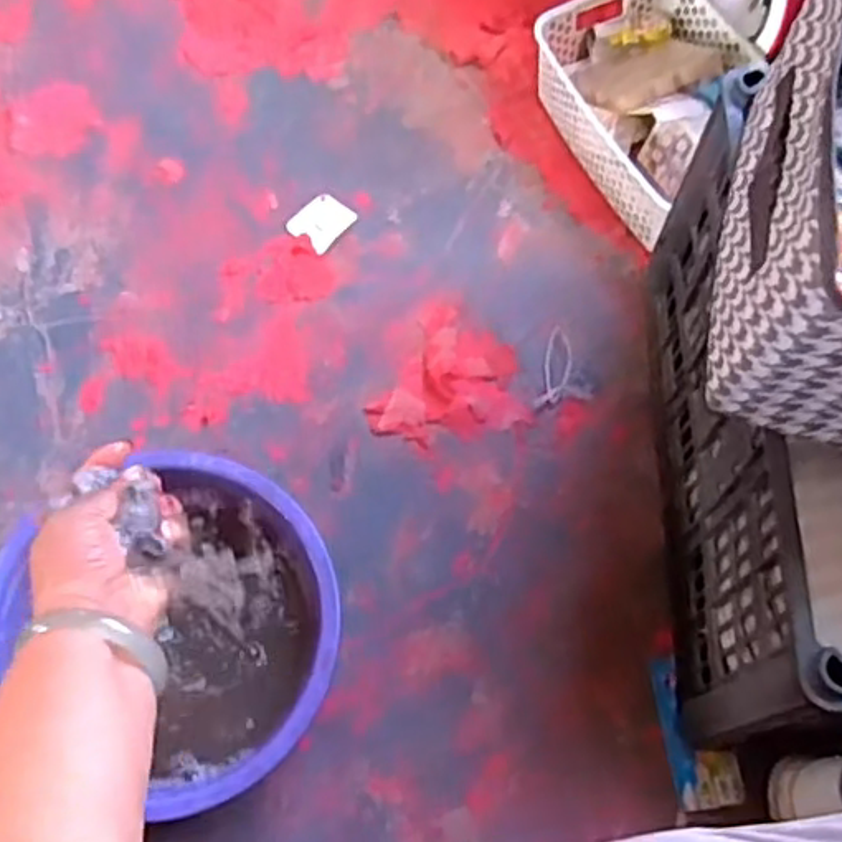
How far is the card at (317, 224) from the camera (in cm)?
102.4
